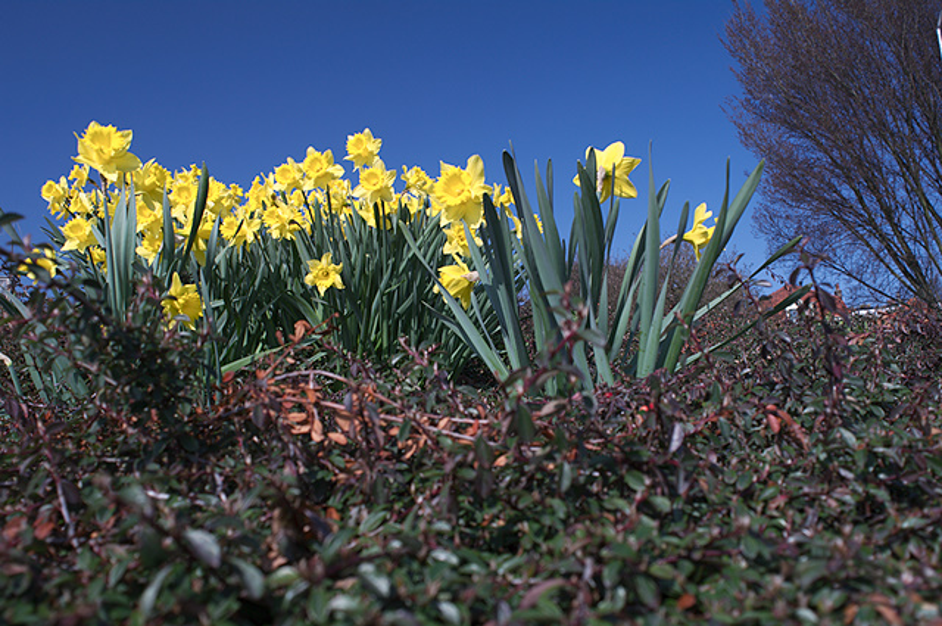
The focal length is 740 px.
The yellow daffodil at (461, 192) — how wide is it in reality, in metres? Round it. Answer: It measures about 0.08m.
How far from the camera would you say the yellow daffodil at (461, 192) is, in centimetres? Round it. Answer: The camera is 91cm from the yellow daffodil at (461, 192).
